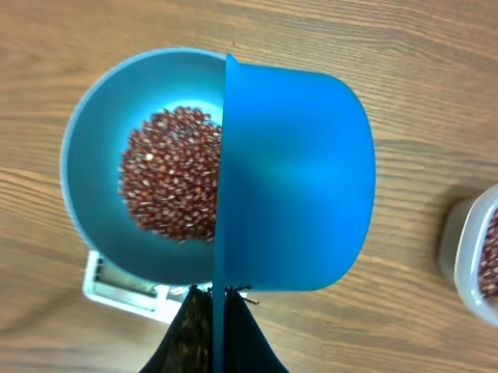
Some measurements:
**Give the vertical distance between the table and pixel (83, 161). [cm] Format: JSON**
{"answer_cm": 8.5}

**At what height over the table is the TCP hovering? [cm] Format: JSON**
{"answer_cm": 24.1}

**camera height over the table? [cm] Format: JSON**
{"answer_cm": 33.5}

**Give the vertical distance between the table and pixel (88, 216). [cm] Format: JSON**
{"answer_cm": 9.0}

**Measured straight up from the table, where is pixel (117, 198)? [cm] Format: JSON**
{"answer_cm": 5.6}

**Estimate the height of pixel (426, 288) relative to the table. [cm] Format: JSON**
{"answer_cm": 0.0}

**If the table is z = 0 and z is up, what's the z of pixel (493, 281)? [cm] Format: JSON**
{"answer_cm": 3.7}

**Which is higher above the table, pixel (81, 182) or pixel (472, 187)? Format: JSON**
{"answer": "pixel (81, 182)"}

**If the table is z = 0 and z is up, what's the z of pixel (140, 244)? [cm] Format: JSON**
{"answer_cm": 6.4}

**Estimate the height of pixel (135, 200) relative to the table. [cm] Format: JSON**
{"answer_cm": 5.3}

